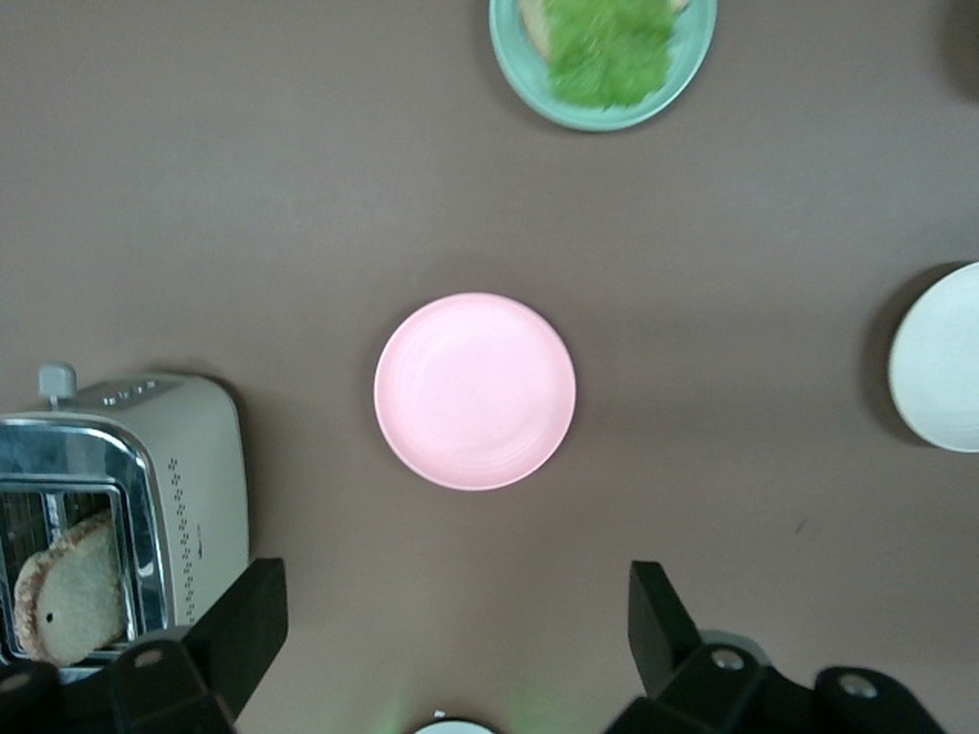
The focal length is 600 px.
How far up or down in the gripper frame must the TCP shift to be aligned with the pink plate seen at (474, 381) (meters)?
up 0.015 meters

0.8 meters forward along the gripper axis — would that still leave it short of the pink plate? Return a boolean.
false

